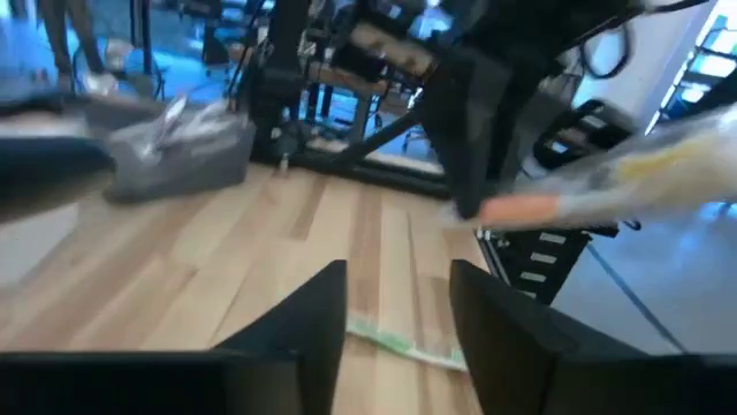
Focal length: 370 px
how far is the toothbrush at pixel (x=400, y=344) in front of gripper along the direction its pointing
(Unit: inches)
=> Around 7 inches to go.
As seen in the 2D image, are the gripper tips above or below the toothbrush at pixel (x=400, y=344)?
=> In the 2D image, the gripper tips are above the toothbrush at pixel (x=400, y=344).
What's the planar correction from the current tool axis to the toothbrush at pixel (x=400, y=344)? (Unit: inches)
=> It's 1 inch to the right and 6 inches down in the gripper's frame.
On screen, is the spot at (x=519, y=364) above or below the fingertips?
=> In the 2D image, the spot at (x=519, y=364) is below the fingertips.
